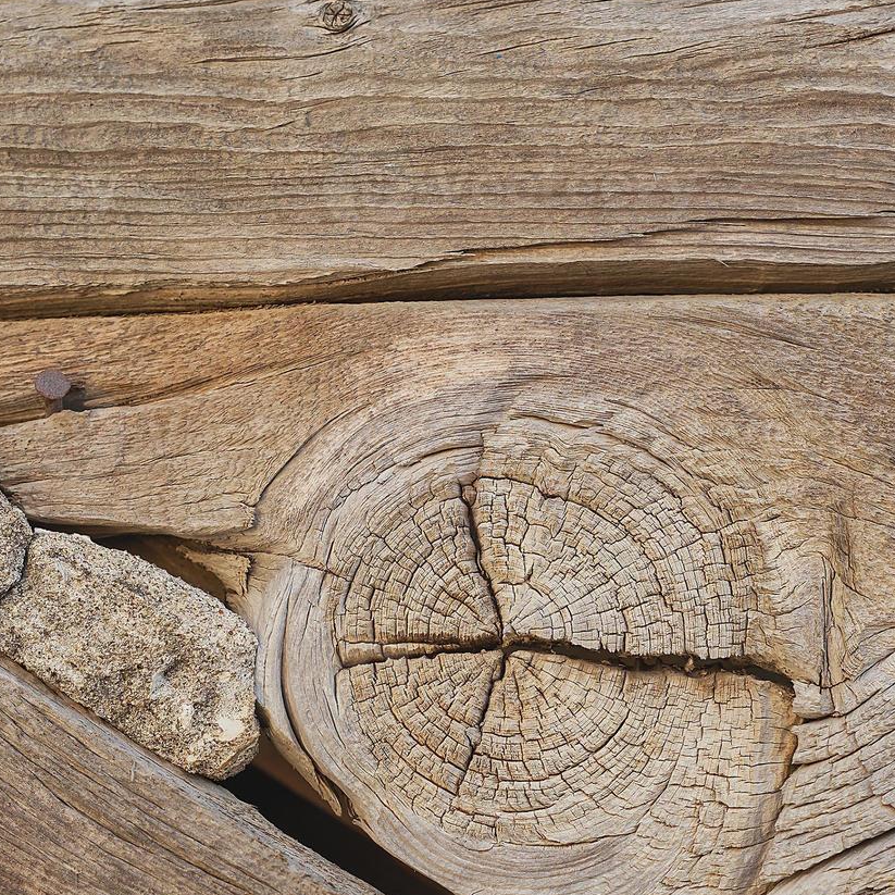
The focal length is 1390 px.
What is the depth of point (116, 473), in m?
0.434
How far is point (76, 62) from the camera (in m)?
0.441
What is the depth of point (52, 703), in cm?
42.0
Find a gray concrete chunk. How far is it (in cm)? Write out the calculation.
Location: (134, 650)
Opposite edges: (22, 577), (256, 732)
Size in pixels = √((256 - 22)² + (732 - 577)²) = 281 px
True size ≈ 8.5 cm
Distance from the camera = focal length · true size / size in pixels = 1390 · 8.5 / 281 = 42.0 cm
